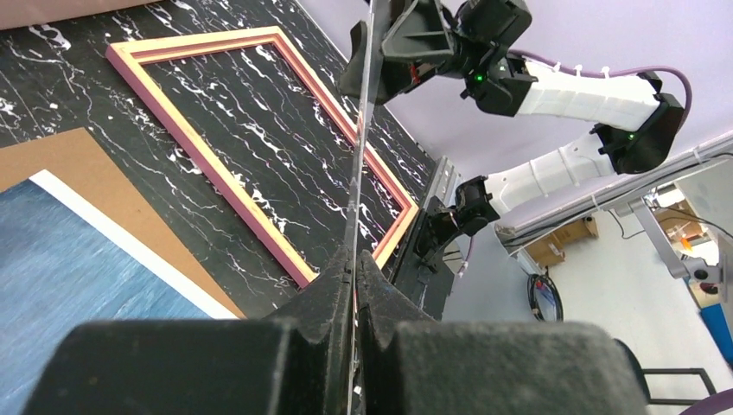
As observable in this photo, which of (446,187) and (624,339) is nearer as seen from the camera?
(446,187)

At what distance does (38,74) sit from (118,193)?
147mm

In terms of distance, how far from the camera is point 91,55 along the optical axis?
0.423 metres

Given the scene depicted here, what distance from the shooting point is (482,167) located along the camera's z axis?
0.981m

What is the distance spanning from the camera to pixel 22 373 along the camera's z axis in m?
0.268

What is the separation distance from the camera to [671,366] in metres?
2.153

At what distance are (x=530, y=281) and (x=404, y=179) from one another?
0.492m

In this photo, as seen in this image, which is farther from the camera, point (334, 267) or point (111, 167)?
point (111, 167)

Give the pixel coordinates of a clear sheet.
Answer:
[360,146]

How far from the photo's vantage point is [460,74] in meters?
0.479

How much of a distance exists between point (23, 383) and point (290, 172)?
37.5cm

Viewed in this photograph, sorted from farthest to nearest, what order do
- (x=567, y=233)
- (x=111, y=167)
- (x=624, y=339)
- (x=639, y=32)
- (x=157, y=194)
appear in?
(x=567, y=233) > (x=624, y=339) > (x=639, y=32) > (x=157, y=194) > (x=111, y=167)

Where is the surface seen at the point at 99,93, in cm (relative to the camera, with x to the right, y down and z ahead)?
(-28.8, -13.1, 41.1)

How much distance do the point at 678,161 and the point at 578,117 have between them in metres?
0.468

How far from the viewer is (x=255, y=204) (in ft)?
1.619

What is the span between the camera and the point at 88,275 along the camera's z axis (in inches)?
12.71

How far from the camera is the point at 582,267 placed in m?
3.221

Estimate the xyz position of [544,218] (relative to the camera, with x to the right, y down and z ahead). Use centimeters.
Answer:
(48.1, 1.8, 96.3)
